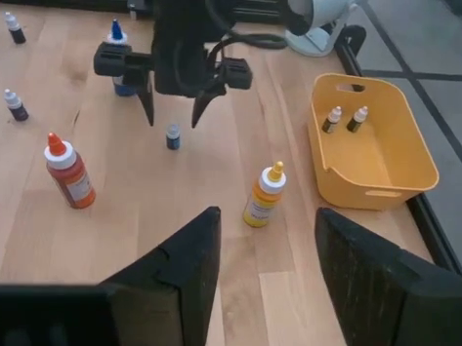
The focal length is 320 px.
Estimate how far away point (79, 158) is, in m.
0.34
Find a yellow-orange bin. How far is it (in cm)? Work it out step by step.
Location: (376, 170)
Opposite edges: (312, 148), (419, 131)
Size in the image = √((419 - 312)² + (148 - 131)²) = 108 px
Actual size ≈ 14.9 cm
Distance from the camera = focal length × actual size / size in the image = 320 × 14.9 / 108 = 44.1 cm
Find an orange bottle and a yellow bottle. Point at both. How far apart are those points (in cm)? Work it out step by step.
Orange bottle: at (65, 165), depth ≈ 32.1 cm
Yellow bottle: at (268, 188), depth ≈ 33.9 cm
Gap in the image plane ≈ 20.9 cm
Depth gap = 33.9 - 32.1 = 1.8 cm
Total distance = √(gap in the image plane² + depth gap²) = √(20.9² + 1.8²) = 21.0 cm
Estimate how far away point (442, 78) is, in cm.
220.1
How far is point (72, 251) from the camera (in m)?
0.36
